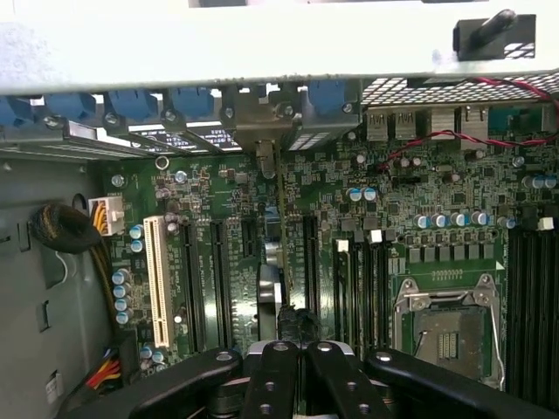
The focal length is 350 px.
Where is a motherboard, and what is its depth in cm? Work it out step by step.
Pixel: (381, 242)
Edge pixels: (112, 236), (508, 252)
Size in pixels = √((508 - 112)² + (252 - 236)²) = 396 px
True size ≈ 27.5 cm
Depth = focal length × true size / size in pixels = 350 × 27.5 / 396 = 24.3 cm
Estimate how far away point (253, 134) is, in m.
0.13
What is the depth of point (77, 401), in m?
0.18
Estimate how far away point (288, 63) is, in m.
0.08
